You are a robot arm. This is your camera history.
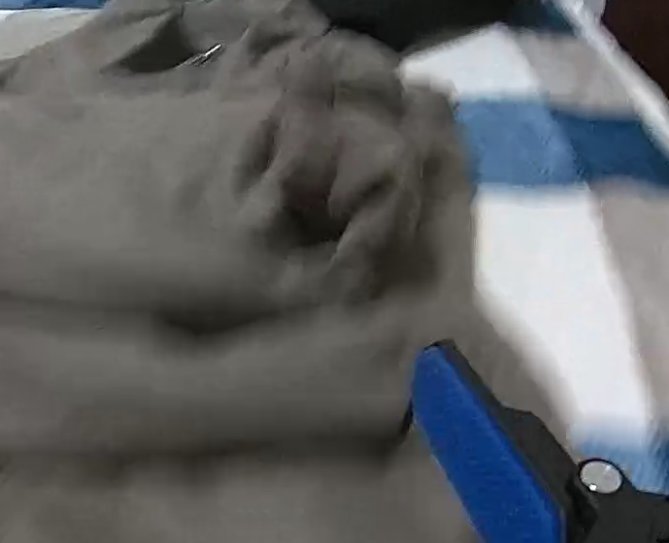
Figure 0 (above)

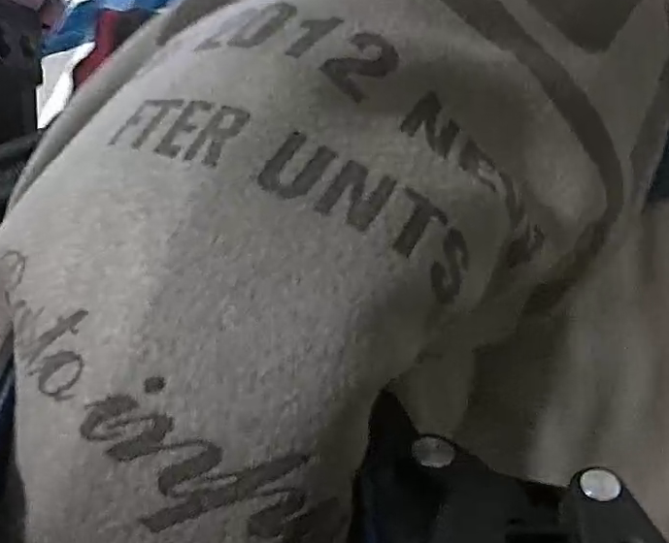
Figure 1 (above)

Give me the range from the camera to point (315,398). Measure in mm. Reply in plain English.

About 80 millimeters.

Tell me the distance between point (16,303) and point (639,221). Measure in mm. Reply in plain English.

~207 millimeters

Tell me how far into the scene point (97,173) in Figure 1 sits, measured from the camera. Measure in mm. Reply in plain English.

Somewhere near 90 millimeters.

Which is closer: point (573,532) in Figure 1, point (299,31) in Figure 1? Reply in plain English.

Point (573,532) in Figure 1 is nearer the lens.

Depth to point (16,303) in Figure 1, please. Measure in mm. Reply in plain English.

Roughly 85 millimeters.

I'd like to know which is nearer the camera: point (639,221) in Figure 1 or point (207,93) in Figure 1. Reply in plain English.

point (207,93) in Figure 1

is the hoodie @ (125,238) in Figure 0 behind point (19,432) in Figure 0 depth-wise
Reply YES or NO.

YES

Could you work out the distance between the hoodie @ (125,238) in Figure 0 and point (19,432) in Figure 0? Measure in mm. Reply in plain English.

Somewhere around 83 millimeters.

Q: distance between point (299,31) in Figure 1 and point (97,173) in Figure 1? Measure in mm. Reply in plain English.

About 42 millimeters, straight-line.

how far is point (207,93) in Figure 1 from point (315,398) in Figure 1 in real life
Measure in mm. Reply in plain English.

About 51 millimeters.

